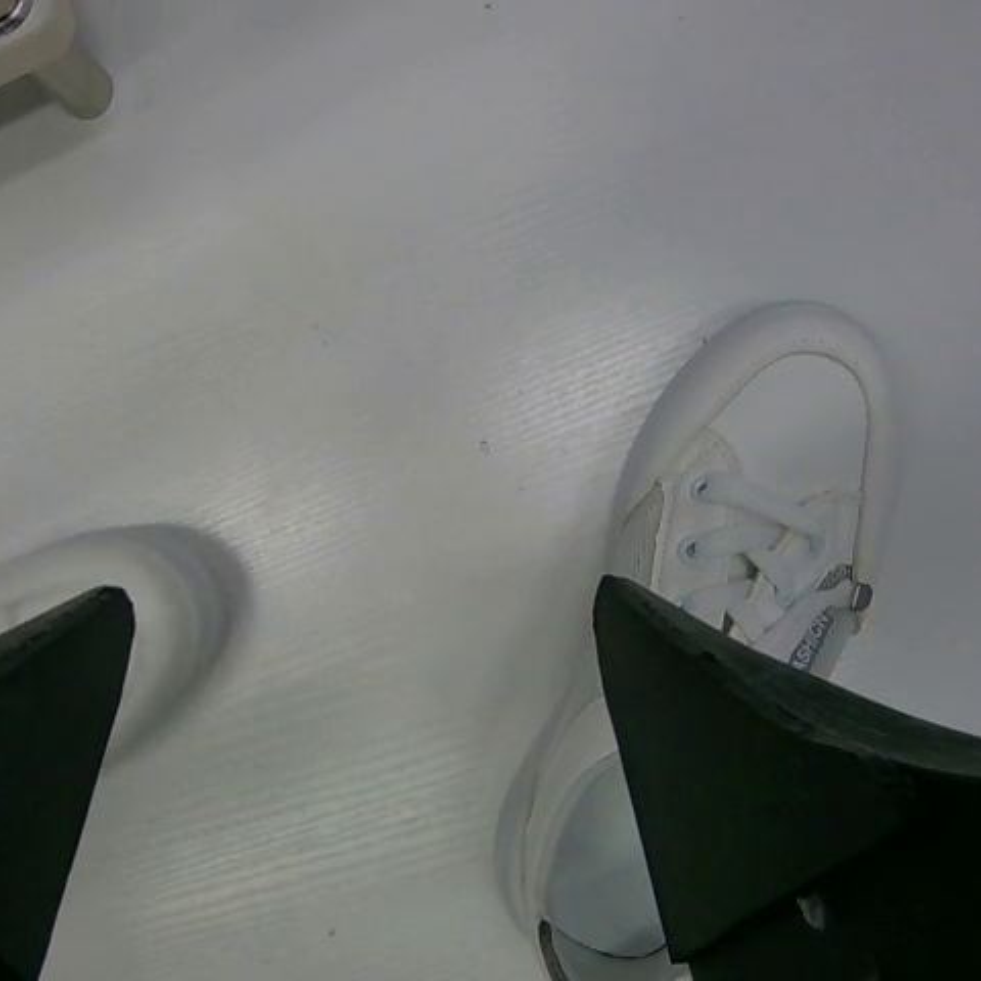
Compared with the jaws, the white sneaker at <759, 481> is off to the right.
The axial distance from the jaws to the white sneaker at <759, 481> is 0.081 m.
